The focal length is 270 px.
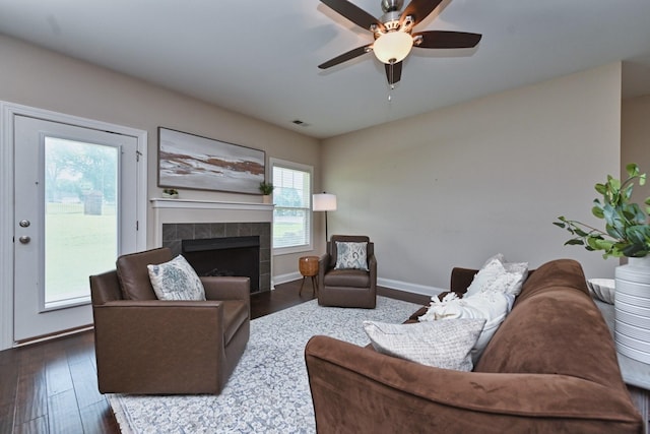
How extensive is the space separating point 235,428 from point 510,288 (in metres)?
1.71

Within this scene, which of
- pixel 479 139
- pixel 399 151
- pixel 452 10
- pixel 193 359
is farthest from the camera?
pixel 399 151

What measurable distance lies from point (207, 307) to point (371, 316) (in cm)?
198

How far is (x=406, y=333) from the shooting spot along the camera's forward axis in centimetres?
91

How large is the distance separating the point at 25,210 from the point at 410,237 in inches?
174

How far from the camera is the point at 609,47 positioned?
2.49m

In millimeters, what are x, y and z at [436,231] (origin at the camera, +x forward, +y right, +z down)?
(3959, 1625, 208)

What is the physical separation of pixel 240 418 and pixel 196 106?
3601 mm

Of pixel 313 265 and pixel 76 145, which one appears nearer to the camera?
pixel 76 145

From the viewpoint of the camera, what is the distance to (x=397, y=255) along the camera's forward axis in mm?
4371

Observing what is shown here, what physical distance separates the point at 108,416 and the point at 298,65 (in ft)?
10.4

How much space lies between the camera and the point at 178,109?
11.4ft

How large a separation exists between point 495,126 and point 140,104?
14.2 ft

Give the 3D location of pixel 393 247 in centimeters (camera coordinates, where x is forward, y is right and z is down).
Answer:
(442, 112, 50)

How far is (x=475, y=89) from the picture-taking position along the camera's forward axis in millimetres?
3336

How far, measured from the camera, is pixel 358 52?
2066 mm

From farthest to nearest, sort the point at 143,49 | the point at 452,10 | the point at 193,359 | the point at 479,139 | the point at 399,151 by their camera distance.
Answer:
1. the point at 399,151
2. the point at 479,139
3. the point at 143,49
4. the point at 452,10
5. the point at 193,359

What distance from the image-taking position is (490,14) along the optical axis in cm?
209

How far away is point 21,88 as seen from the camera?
2.44 m

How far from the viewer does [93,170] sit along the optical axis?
2824 millimetres

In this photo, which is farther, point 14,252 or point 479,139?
point 479,139

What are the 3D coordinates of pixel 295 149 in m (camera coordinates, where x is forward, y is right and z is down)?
(5.02, -0.55, -1.24)

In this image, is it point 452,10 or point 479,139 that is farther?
point 479,139
